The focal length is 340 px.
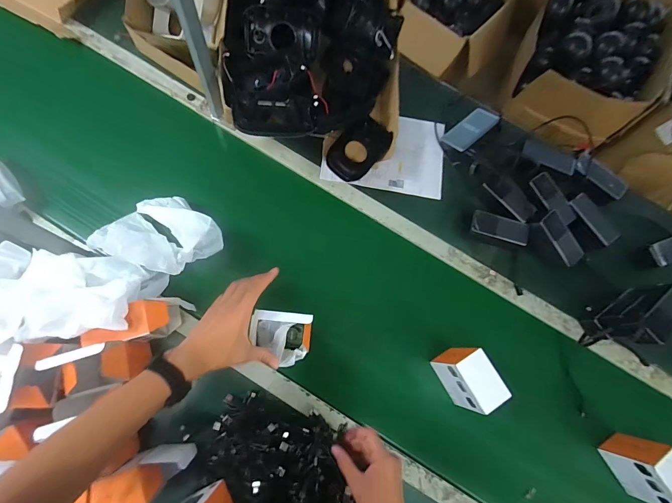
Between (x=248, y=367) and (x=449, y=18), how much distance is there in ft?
5.348

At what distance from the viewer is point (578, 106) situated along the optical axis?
1.365m

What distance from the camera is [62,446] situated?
0.311 m

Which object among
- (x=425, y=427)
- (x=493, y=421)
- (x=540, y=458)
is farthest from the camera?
(x=425, y=427)

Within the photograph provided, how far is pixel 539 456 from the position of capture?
28.44 inches

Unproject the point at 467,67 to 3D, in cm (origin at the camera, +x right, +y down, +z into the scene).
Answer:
(60.1, -84.7, 160.2)

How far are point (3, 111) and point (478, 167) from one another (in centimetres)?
115.8

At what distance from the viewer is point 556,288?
78.4cm

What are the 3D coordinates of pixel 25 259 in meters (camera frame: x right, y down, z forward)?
(-0.573, 0.014, 0.593)

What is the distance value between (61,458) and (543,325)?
84.7 cm

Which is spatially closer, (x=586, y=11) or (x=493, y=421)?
(x=493, y=421)

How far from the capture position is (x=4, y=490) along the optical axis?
27.2 centimetres

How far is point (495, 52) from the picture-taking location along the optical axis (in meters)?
1.822

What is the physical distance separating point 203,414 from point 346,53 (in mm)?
804

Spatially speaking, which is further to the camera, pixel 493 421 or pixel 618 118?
pixel 618 118

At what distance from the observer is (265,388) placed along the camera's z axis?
0.654 metres

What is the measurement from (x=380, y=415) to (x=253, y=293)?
26.88 inches

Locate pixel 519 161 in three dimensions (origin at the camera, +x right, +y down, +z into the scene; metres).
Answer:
(0.415, -0.205, 0.798)

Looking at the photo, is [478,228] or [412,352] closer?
[478,228]

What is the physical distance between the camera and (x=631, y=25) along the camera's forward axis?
56.16 inches

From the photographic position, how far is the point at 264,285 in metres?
0.511

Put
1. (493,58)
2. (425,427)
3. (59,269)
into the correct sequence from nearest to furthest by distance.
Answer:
(59,269) → (425,427) → (493,58)

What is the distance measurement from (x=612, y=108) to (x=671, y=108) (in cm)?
25.3
